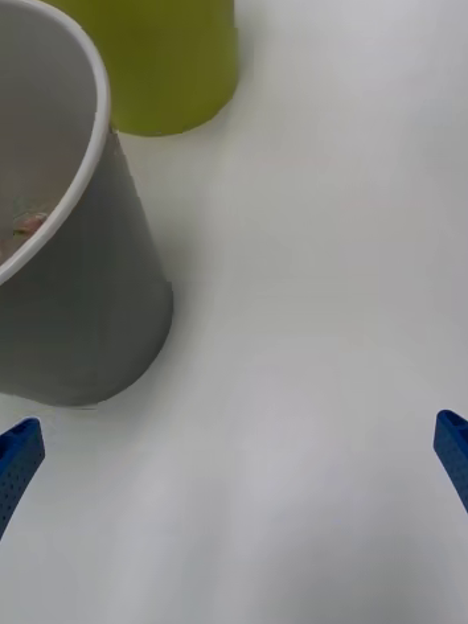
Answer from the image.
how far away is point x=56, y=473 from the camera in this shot About 0.40 meters from the camera.
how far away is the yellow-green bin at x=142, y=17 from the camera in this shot About 0.38 meters from the camera.
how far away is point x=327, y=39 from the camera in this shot About 0.53 meters from the camera.
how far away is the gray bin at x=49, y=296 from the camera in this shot About 0.24 meters from the camera.
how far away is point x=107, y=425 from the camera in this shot About 0.41 meters from the camera.
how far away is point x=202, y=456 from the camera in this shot About 0.39 meters from the camera.
